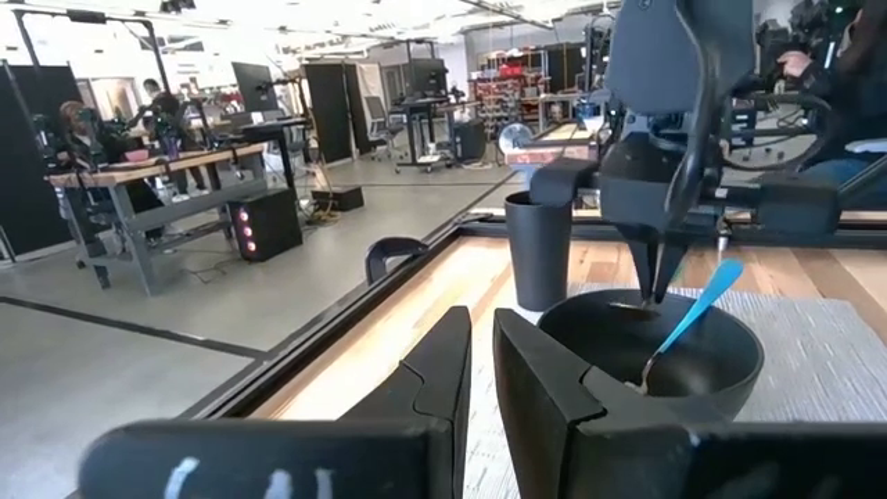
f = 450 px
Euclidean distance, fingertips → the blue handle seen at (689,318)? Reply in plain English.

Straight-line range from the fingertips to the blue handle seen at (689,318): 30.0 centimetres.

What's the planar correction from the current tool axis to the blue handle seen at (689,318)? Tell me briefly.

It's 17.8 centimetres to the right and 11.1 centimetres down.

